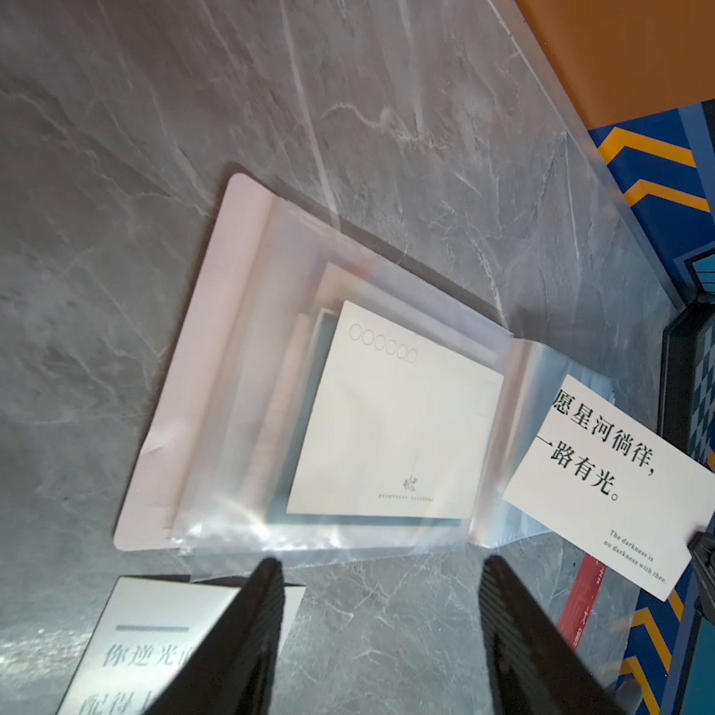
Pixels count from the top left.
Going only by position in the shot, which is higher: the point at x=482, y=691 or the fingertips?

the fingertips

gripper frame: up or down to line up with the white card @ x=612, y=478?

down

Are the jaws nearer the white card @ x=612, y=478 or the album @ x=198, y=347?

album

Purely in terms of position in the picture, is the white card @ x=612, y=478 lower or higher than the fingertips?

higher

